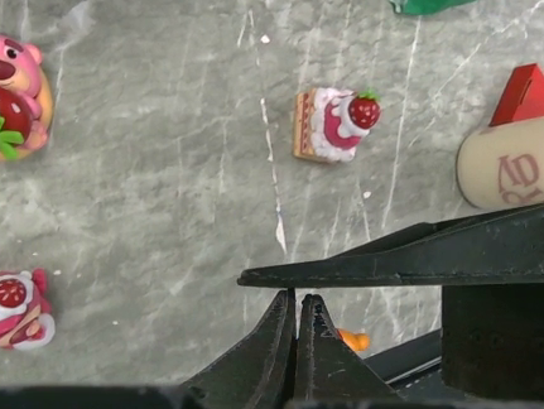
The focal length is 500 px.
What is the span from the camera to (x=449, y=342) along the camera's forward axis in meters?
0.17

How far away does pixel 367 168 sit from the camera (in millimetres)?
406

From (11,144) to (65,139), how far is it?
0.182 feet

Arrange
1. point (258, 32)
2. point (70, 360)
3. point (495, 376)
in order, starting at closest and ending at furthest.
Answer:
point (495, 376) < point (70, 360) < point (258, 32)

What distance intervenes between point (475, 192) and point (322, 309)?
1.207 ft

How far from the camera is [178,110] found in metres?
0.33

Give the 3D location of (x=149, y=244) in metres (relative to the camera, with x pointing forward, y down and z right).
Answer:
(0.317, 0.025, -0.076)

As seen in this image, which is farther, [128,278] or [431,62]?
[431,62]

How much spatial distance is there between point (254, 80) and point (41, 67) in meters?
0.13

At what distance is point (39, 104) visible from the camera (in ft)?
0.87

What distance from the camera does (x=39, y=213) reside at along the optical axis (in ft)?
0.95

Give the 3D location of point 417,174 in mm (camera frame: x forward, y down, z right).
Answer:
(434, -26, 130)

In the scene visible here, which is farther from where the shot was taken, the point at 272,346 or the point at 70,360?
the point at 70,360

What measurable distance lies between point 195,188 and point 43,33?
12.1 centimetres

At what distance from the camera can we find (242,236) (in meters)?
0.35

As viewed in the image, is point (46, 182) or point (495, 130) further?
point (495, 130)

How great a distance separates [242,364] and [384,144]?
13.87 inches

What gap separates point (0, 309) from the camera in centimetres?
22.3

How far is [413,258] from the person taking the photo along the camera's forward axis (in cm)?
12.4

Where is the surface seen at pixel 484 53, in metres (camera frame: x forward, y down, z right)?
(0.487, -0.151, 0.213)

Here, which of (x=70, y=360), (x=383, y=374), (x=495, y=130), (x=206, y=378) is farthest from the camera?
(x=495, y=130)

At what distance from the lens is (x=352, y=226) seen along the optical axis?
396 mm

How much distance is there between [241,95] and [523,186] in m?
0.24
